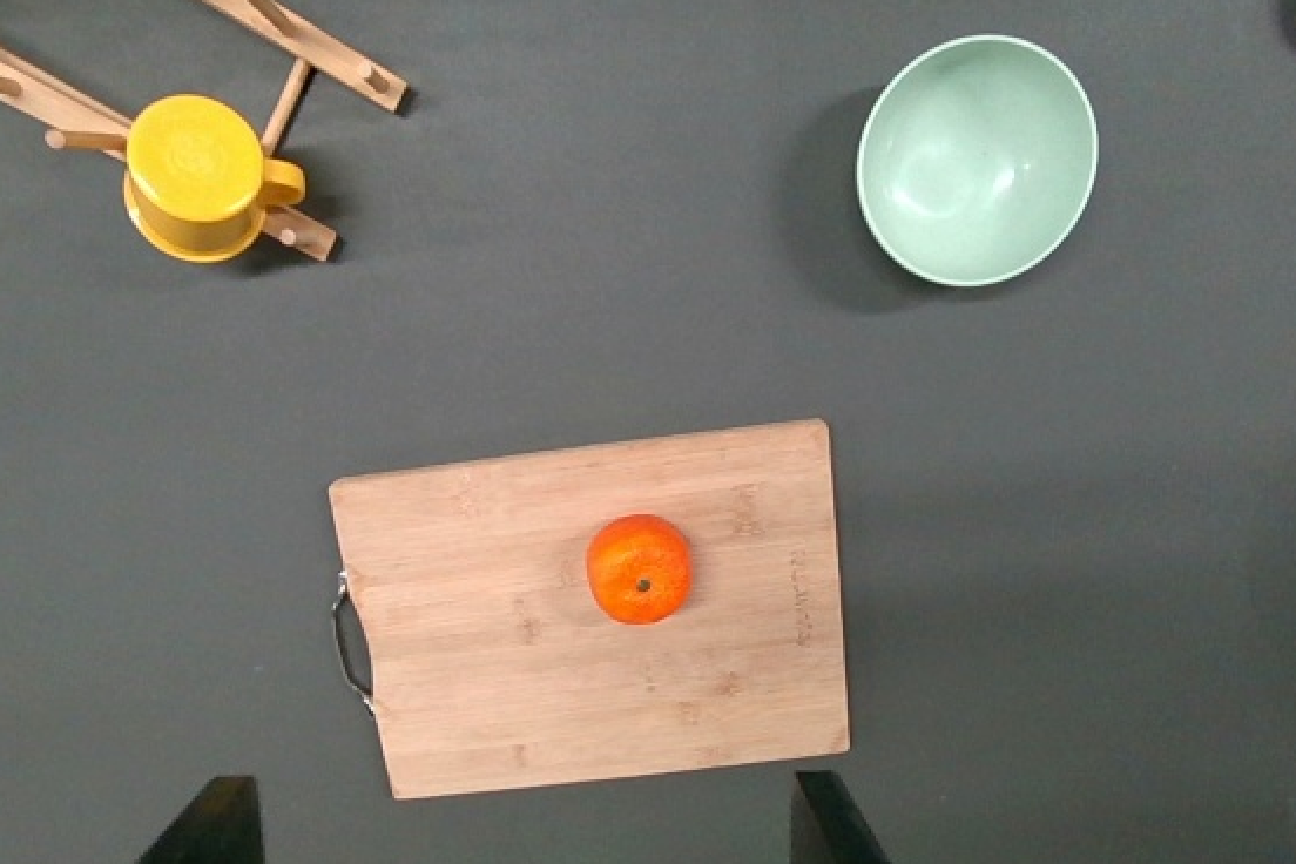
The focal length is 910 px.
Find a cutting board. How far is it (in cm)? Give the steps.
Position in the image: (510, 684)
Opposite edges: (367, 639), (838, 585)
Span in pixels = sqrt((838 - 367)^2 + (639 - 585)^2) = 474 px
Real span: about 32.3 cm
Depth = focal length * real span / span in pixels = 910 * 32.3 / 474 = 62.0 cm
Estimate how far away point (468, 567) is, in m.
0.612
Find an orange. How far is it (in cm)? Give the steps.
Position in the image: (639, 550)
Opposite edges: (639, 515), (639, 623)
Span in pixels = 623 - 515 = 108 px
Real span: about 6.7 cm
Depth = focal length * real span / span in pixels = 910 * 6.7 / 108 = 56.5 cm
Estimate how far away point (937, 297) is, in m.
0.576
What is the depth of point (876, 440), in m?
0.599
